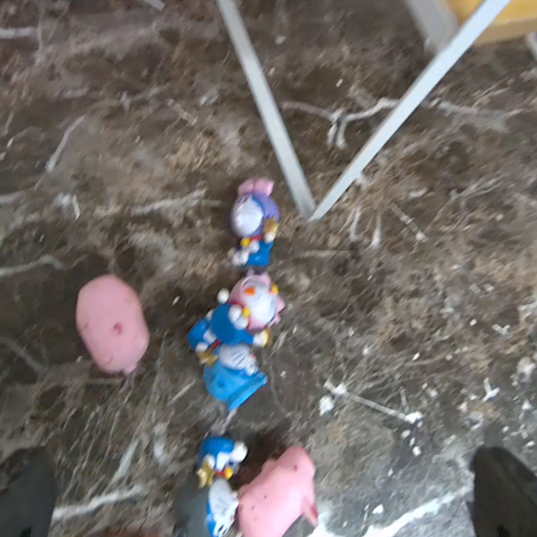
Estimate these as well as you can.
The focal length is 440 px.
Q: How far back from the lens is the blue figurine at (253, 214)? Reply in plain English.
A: Seen from the camera, the blue figurine at (253, 214) lies at a depth of 26.2 centimeters.
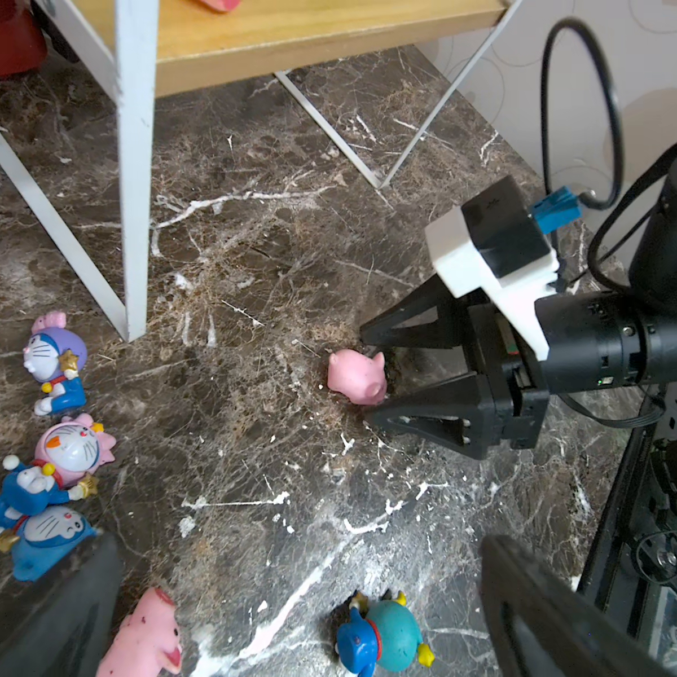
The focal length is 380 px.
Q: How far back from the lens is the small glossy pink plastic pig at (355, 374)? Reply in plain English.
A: Seen from the camera, the small glossy pink plastic pig at (355, 374) lies at a depth of 26.0 centimeters.
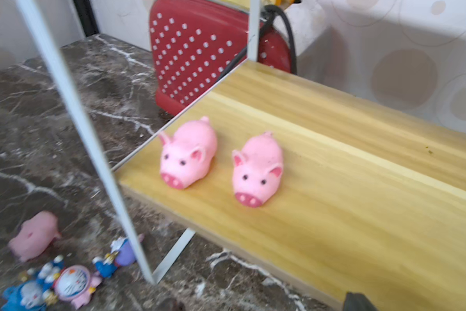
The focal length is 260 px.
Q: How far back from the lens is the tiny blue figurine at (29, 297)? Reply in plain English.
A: Seen from the camera, the tiny blue figurine at (29, 297) lies at a depth of 24.2 centimeters.
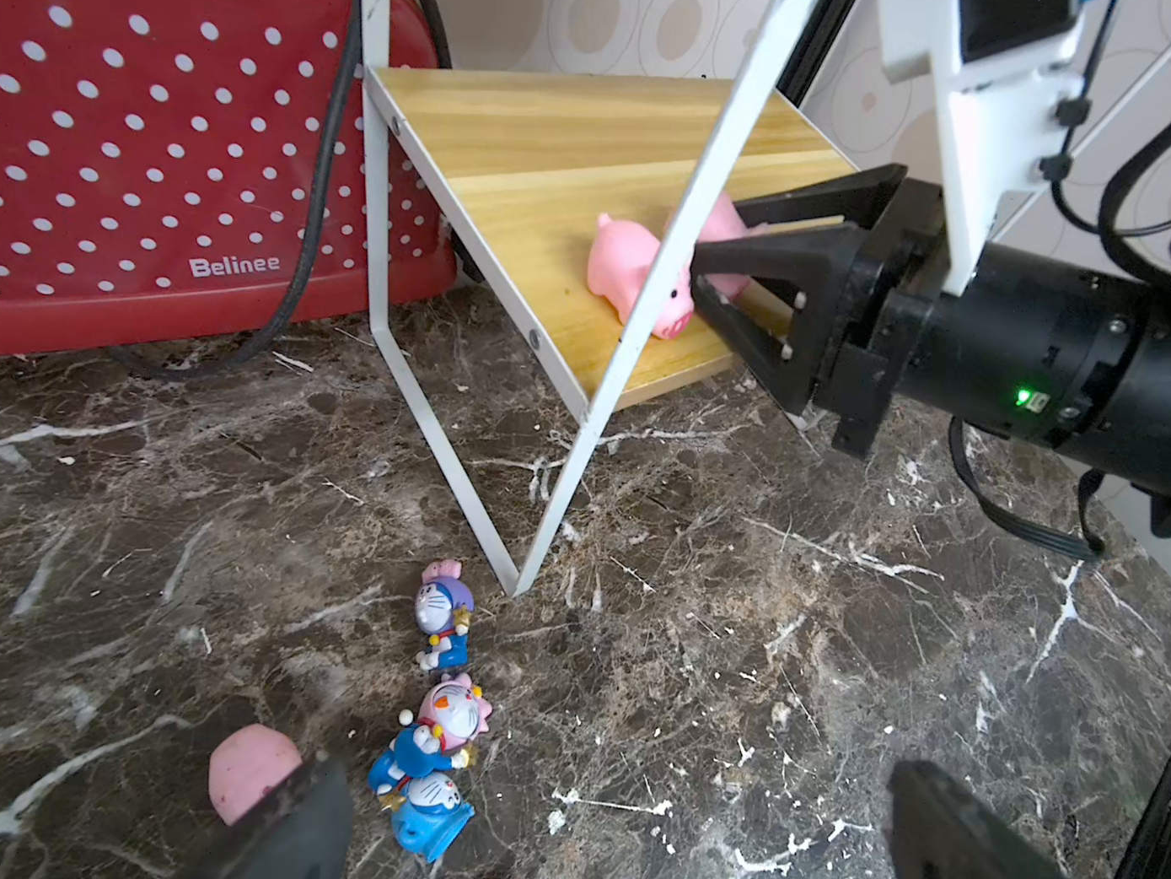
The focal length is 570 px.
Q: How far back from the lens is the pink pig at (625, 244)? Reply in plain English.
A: Seen from the camera, the pink pig at (625, 244) lies at a depth of 21.5 centimeters.
